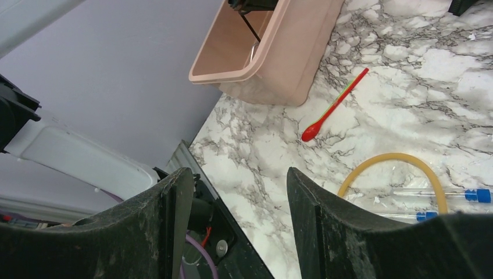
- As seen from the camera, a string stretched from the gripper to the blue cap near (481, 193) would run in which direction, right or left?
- Right.
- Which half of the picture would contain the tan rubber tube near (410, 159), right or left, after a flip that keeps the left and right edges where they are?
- Right.
